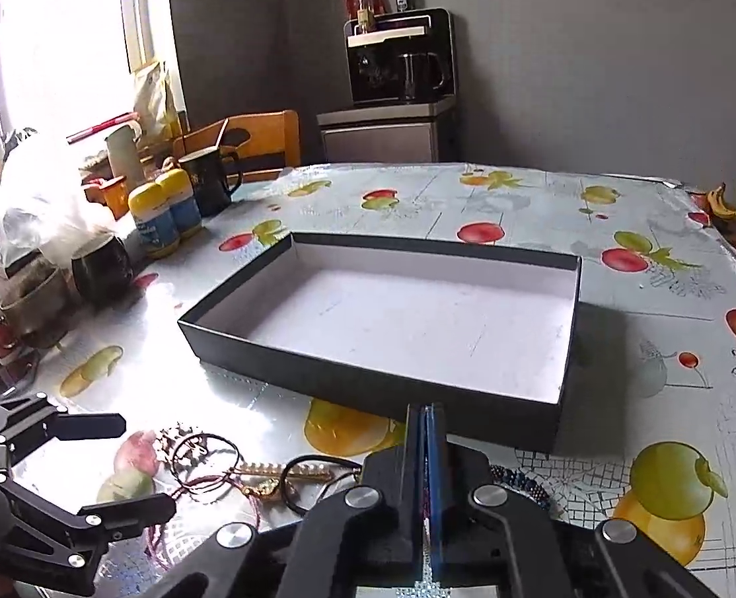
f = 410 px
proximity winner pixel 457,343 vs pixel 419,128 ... pixel 457,343
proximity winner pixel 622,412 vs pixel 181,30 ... pixel 622,412
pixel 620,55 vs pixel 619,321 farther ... pixel 620,55
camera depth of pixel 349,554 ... 0.065 m
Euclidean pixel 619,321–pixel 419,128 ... 1.012 m
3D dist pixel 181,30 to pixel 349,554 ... 1.441 m
